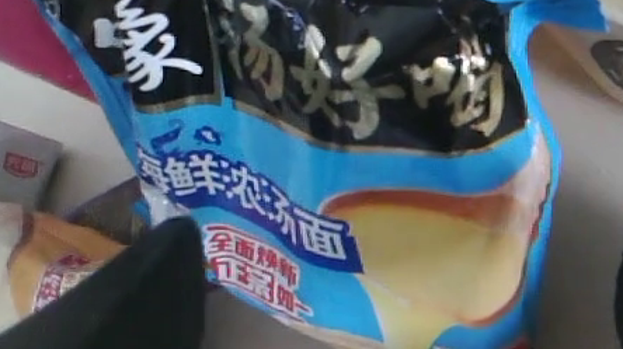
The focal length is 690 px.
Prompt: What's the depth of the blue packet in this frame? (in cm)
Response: about 14.7 centimetres

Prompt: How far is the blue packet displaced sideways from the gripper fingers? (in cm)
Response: left by 1.5 centimetres

